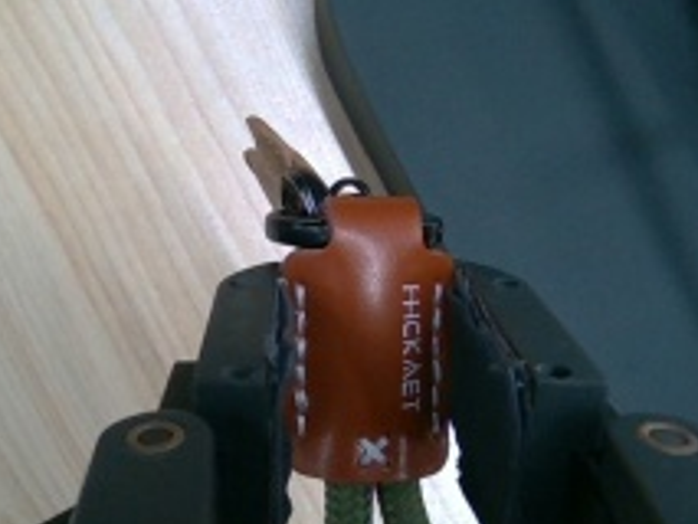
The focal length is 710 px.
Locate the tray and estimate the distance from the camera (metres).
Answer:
[666,217], 0.272 metres

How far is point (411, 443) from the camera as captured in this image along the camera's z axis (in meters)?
0.086

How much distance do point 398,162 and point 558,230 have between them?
7.1cm

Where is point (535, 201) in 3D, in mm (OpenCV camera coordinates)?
(68, -22, 265)

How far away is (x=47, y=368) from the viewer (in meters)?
0.231

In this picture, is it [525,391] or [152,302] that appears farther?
[152,302]

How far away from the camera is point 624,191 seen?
0.889 ft

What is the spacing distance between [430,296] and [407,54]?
0.195 meters

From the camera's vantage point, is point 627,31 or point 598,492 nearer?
point 598,492

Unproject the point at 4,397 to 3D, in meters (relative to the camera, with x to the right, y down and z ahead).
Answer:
(-0.114, 0.045, 0.228)

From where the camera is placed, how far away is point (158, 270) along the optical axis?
0.241 m

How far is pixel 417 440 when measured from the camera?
8.6cm

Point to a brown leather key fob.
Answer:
[368,358]

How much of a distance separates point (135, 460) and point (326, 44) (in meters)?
0.209

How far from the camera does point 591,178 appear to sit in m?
0.270

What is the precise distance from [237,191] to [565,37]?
13.6 cm

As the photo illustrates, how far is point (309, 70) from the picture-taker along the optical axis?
0.841ft

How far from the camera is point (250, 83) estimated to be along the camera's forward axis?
0.252 metres

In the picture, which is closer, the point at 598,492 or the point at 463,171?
the point at 598,492
